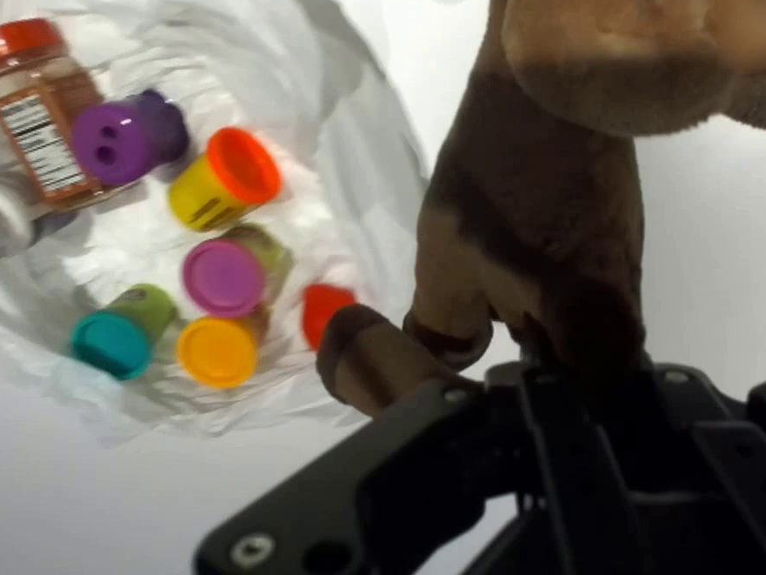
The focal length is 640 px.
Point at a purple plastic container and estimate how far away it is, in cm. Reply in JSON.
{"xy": [130, 137], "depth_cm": 35.5}
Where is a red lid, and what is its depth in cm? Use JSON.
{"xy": [18, 36], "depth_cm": 35.6}
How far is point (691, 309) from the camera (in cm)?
44.3
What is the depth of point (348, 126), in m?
0.348
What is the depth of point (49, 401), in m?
0.518
